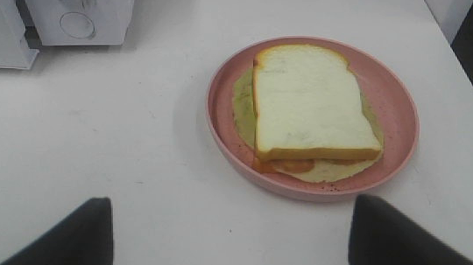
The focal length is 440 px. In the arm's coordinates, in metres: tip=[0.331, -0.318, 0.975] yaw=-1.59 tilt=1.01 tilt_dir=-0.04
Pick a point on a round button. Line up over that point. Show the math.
Round button: at (77, 25)
Spot straight below the gripper: below the image
Gap right in the image ≈ -0.156 m
Gap up in the image ≈ 0.326 m
Image right, in the arm's axes = (cos(yaw), sin(yaw)) = (cos(-1.59), sin(-1.59)) = (-0.019, -1.000)
Image up, in the arm's axes = (-sin(yaw), cos(yaw)) = (1.000, -0.019)
Move = gap right × image right + gap up × image up = -0.156 × (-0.019, -1.000) + 0.326 × (1.000, -0.019) = (0.329, 0.150) m
Target = tip + move = (0.331, -0.318) + (0.329, 0.150) = (0.660, -0.168) m
Distance to move = √(0.329² + 0.150²) = 0.362 m
Lined up before moving (within 0.02 m)? 0.362 ≥ 0.02, so no
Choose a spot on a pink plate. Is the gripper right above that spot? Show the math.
Pink plate: at (386, 94)
Spot straight below the gripper: below the image
Gap right in the image ≈ 0.178 m
Gap up in the image ≈ 0.248 m
Image right, in the arm's axes = (cos(yaw), sin(yaw)) = (cos(-1.59), sin(-1.59)) = (-0.019, -1.000)
Image up, in the arm's axes = (-sin(yaw), cos(yaw)) = (1.000, -0.019)
Move = gap right × image right + gap up × image up = 0.178 × (-0.019, -1.000) + 0.248 × (1.000, -0.019) = (0.245, -0.183) m
Target = tip + move = (0.331, -0.318) + (0.245, -0.183) = (0.576, -0.501) m
Distance to move = √(0.245² + (-0.183)²) = 0.306 m
Lined up (within 0.02 m)? 0.306 ≥ 0.02, so no
